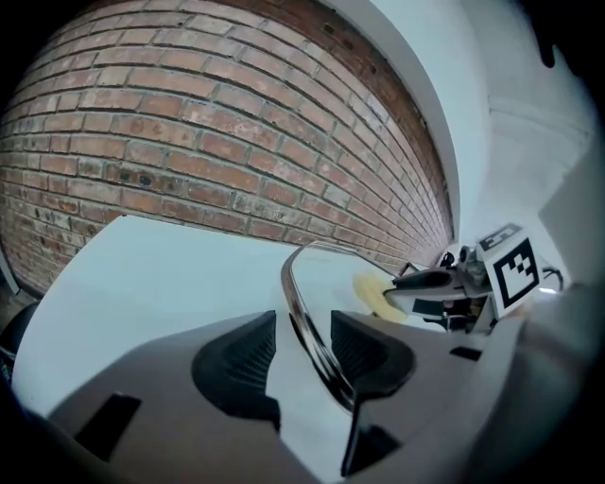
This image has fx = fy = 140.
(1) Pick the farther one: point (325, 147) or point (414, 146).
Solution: It would be point (414, 146).
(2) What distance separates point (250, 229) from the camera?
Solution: It's 406 millimetres away.
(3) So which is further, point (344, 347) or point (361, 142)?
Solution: Point (361, 142) lies farther out.
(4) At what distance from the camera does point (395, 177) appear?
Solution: Maybe 536 millimetres.
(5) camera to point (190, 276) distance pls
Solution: I'd say 159 millimetres.
